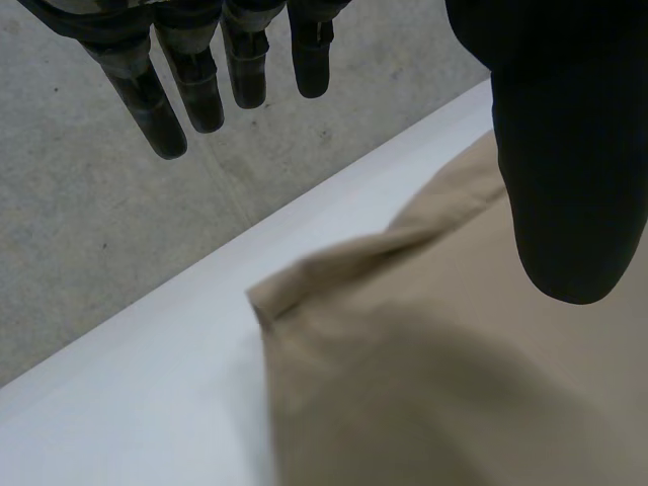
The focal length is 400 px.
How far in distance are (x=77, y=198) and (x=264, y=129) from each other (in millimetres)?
314

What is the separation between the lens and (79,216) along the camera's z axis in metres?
0.588

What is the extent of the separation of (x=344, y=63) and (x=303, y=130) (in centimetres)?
15.4

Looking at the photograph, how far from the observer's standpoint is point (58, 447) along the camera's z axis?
391 millimetres

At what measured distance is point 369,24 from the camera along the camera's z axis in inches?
29.66

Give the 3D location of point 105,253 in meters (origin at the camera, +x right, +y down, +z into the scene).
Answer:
(-0.339, 0.011, 0.611)

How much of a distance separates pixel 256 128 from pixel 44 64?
12.15 inches

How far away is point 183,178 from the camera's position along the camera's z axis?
646 millimetres

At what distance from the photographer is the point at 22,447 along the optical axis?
0.419 metres

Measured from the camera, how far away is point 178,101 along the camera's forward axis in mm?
623

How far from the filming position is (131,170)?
24.01 inches

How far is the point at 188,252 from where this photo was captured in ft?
2.184

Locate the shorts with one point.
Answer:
[425, 385]

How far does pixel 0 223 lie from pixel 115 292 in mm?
178

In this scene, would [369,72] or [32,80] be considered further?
[369,72]

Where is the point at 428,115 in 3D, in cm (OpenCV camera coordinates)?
(21.7, -27.3, 82.8)

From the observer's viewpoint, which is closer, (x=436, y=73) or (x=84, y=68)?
(x=84, y=68)
